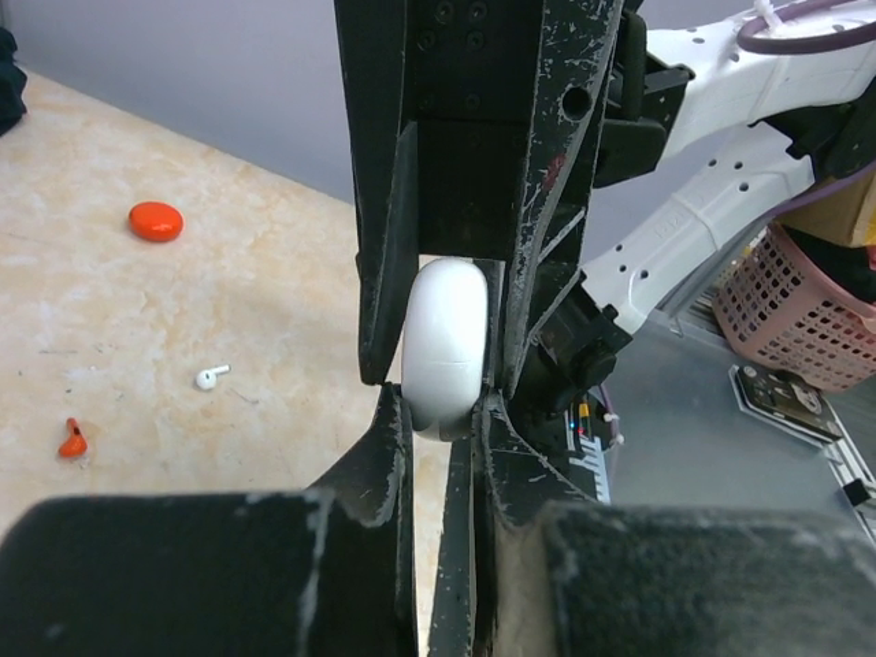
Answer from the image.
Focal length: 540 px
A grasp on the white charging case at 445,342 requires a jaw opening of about 19 millimetres.
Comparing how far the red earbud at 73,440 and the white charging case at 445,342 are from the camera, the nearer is the white charging case.
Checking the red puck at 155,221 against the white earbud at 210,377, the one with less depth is the white earbud.
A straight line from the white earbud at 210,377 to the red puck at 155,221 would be 194 millimetres long.
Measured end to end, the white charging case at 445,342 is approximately 45 millimetres.
